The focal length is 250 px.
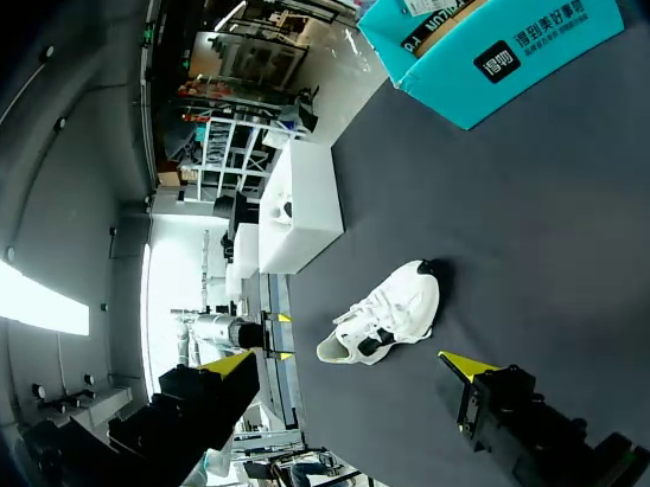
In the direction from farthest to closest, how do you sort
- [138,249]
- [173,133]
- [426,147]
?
[138,249] → [173,133] → [426,147]

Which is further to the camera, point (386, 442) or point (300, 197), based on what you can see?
point (300, 197)

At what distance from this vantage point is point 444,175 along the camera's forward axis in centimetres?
37.0

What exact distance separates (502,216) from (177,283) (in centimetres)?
503.3

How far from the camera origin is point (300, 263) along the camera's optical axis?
830 mm

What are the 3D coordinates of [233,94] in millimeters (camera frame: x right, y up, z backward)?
(-1283, 2047, -2793)

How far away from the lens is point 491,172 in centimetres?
28.8

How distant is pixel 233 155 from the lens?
13.740 feet

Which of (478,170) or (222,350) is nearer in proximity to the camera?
(478,170)

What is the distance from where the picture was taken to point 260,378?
1.600 metres

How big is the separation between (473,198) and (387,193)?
0.209m

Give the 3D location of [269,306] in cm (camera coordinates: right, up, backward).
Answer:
(-31.3, -34.7, -134.4)

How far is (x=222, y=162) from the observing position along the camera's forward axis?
3760mm

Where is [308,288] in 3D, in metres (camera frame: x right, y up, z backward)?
(-0.055, -0.151, -0.828)

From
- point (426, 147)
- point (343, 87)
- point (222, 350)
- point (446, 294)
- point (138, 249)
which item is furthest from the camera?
point (138, 249)

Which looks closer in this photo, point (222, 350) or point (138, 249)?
point (222, 350)

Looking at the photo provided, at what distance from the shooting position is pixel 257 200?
13.026 ft

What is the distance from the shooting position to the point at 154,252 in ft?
13.752

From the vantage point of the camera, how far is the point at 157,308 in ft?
12.721

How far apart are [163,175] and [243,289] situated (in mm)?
3554

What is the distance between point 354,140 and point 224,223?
15.555 feet

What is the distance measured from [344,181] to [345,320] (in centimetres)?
38.8

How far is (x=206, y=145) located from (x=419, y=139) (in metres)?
3.658
